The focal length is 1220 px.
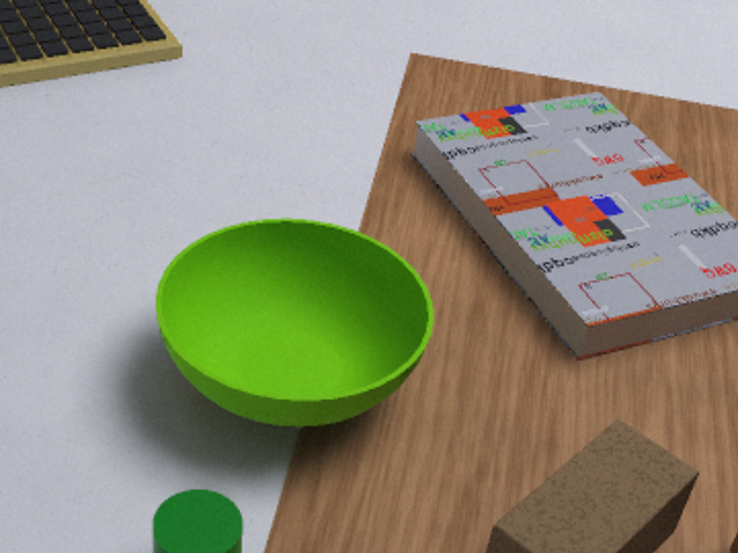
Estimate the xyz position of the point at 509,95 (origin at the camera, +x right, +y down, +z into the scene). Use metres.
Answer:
(0.109, -0.141, 0.955)

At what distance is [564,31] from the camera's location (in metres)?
1.05

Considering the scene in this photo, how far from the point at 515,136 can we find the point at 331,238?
0.666 feet

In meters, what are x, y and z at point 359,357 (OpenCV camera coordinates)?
(-0.005, 0.046, 0.697)

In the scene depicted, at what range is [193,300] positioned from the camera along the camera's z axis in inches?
27.15

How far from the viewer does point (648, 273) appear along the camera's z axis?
2.463 ft

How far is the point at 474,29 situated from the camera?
1.03 m

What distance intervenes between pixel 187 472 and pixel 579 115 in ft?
1.38

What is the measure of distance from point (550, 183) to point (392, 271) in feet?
0.55

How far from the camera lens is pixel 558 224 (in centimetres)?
78.1

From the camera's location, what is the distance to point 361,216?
81.3cm

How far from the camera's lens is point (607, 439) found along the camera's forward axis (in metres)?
0.61

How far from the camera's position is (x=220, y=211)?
800 millimetres
